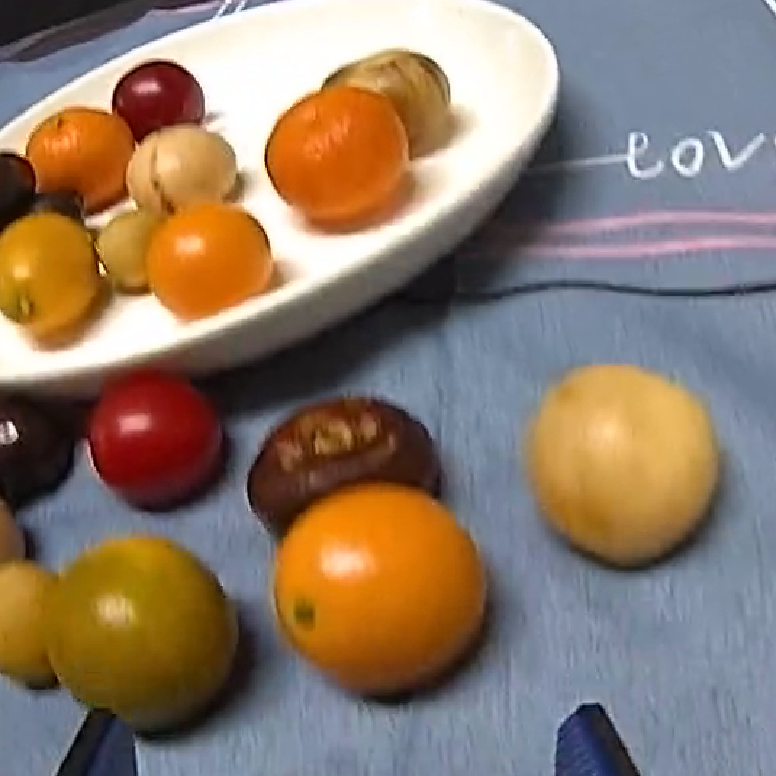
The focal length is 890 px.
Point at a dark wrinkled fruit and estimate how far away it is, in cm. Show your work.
Position in the image: (327, 447)
Opposite edges: (246, 482), (430, 433)
Span in pixels = sqrt((430 - 246)^2 + (482 - 433)^2) = 190 px
Real span ≈ 4.2 cm
Distance = focal length * real span / span in pixels = 890 * 4.2 / 190 = 19.7 cm
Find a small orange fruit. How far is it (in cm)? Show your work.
Position in the image: (374, 578)
Opposite edges: (299, 519), (463, 655)
Span in pixels = sqrt((463 - 299)^2 + (655 - 519)^2) = 213 px
Real span ≈ 3.8 cm
Distance = focal length * real span / span in pixels = 890 * 3.8 / 213 = 15.9 cm
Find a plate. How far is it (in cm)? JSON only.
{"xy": [261, 60], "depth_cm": 37.1}
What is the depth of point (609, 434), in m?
0.161
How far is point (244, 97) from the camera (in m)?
0.363
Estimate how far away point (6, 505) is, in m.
0.220
